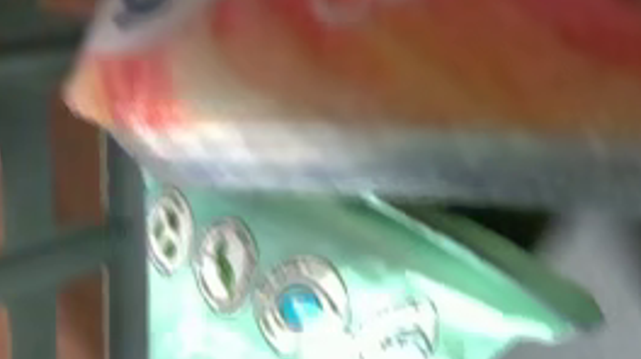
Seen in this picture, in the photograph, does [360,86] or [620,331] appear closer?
[360,86]

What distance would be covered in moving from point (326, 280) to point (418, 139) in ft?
0.114

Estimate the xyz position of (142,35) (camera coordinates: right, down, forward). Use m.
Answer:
(-0.021, -0.017, 0.091)

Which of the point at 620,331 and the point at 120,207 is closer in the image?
the point at 620,331

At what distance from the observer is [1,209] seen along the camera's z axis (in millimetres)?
124

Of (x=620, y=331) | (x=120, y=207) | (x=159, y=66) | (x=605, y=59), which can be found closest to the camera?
(x=605, y=59)

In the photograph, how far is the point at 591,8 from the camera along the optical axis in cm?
6.9

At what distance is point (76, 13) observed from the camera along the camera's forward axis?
12.8 cm

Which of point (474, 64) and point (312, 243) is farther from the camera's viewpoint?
point (312, 243)

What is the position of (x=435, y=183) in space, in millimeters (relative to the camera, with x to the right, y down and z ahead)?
(11, 0, 81)

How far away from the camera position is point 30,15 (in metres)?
0.120

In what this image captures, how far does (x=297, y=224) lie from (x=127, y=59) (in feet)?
0.105

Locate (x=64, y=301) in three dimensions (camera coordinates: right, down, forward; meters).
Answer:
(-0.047, 0.022, 0.140)

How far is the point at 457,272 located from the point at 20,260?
0.243 feet

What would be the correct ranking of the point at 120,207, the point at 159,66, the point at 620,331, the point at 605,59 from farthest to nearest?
the point at 120,207, the point at 620,331, the point at 159,66, the point at 605,59

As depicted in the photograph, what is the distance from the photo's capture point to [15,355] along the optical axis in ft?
0.439

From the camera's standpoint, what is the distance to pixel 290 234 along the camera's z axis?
10.7 cm

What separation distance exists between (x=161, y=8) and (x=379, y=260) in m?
0.042

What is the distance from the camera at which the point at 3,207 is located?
0.124 metres

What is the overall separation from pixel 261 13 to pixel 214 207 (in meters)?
0.037

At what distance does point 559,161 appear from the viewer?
7.2cm

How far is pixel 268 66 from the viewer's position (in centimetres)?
8.2

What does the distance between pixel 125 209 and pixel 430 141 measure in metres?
0.086
